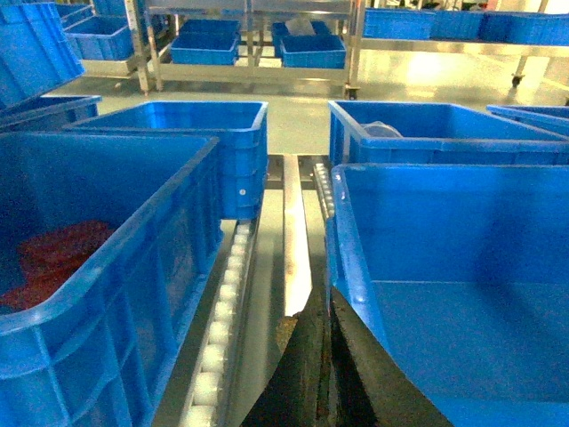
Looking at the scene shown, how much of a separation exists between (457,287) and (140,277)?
1.282ft

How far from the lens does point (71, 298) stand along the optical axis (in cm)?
17.9

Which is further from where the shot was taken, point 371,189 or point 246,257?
point 246,257

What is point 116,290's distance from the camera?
227mm

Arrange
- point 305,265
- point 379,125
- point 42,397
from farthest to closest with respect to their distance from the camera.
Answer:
point 379,125
point 305,265
point 42,397

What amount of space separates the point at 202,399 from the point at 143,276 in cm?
13.8

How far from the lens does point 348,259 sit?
23.5 centimetres

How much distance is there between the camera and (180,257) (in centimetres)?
37.9

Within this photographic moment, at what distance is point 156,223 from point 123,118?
2.009ft

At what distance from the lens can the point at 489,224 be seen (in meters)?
0.445

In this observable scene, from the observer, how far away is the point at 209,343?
1.295 ft

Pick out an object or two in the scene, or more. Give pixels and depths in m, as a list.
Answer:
- metal rail (294, 241): 0.595 m
- roller track (222, 302): 0.455 m

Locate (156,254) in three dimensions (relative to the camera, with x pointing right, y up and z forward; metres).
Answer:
(-0.114, -0.028, 0.298)

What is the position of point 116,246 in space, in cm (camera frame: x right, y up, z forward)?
(-11.2, -1.6, 22.8)

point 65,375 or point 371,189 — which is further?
point 371,189

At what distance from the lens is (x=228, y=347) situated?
390mm

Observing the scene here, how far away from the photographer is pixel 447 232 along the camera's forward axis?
0.450 m

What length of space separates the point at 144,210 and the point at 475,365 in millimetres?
356
